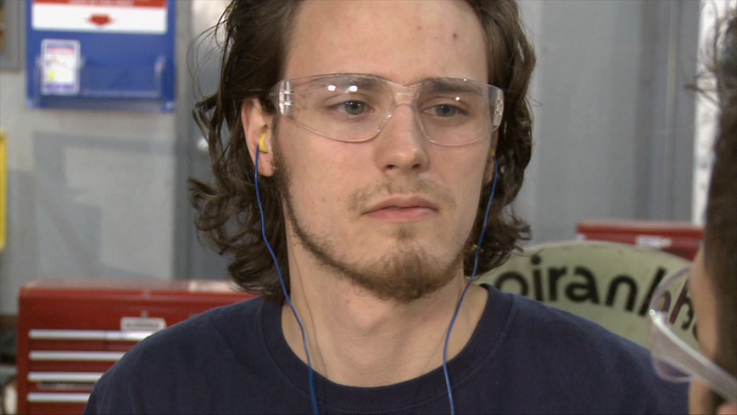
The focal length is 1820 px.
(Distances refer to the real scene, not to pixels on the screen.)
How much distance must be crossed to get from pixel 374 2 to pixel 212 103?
3.43 ft

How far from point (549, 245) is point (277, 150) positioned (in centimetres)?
93

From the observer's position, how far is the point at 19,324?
4.30m

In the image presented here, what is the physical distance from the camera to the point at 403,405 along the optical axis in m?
2.91

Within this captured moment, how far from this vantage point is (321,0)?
129 inches

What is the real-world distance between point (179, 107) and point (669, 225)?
2865 mm

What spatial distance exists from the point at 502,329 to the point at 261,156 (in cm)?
72

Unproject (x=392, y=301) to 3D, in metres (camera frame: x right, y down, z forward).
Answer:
(0.04, 0.16, 3.02)

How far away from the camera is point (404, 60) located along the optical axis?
9.87ft

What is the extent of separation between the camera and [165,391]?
3.14 m

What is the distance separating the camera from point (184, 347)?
329cm

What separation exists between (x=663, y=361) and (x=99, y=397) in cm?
161

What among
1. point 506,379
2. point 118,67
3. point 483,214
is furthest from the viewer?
point 118,67

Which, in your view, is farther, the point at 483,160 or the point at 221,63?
the point at 221,63

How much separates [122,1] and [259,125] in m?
4.22

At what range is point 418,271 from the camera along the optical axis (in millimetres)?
2902

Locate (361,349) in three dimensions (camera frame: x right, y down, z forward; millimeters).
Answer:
(-12, 241, 3084)

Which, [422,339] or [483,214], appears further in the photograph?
[483,214]

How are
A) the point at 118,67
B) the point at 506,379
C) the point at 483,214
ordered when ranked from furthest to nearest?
the point at 118,67
the point at 483,214
the point at 506,379

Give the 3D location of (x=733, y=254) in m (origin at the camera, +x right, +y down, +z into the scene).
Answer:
(0.34, 0.04, 1.68)

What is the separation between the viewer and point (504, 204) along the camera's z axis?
3.87 m

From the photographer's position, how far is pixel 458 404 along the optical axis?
9.46 feet
